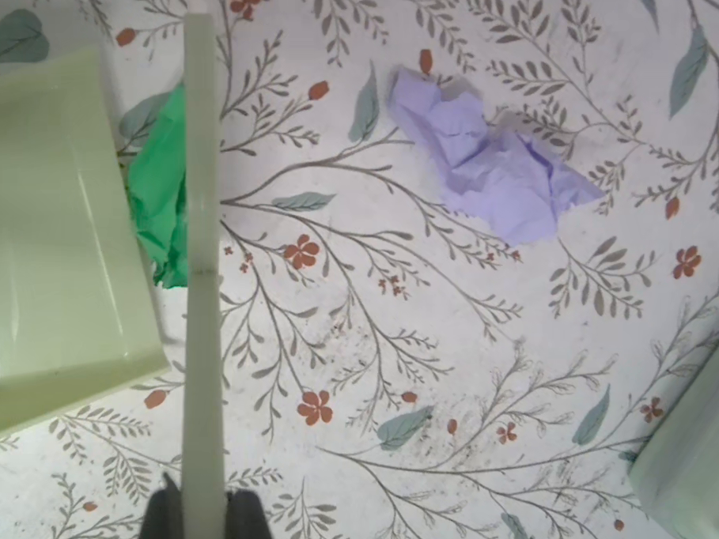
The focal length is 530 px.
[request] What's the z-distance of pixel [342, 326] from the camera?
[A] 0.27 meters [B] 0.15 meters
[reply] [A] 0.27 meters
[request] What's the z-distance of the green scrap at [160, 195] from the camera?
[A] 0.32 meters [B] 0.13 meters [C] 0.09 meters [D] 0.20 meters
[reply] [D] 0.20 meters
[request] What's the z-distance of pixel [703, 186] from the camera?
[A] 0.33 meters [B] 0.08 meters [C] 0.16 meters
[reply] [A] 0.33 meters
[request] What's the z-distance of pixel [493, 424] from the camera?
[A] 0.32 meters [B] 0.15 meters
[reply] [A] 0.32 meters
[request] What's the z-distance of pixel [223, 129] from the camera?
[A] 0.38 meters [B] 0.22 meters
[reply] [B] 0.22 meters
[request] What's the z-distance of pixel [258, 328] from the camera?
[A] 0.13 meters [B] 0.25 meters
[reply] [B] 0.25 meters
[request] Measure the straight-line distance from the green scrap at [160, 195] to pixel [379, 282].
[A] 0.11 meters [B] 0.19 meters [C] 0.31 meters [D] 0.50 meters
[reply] [A] 0.11 meters
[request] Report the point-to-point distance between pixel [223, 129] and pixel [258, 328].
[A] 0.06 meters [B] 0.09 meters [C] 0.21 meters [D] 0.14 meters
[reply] [B] 0.09 meters
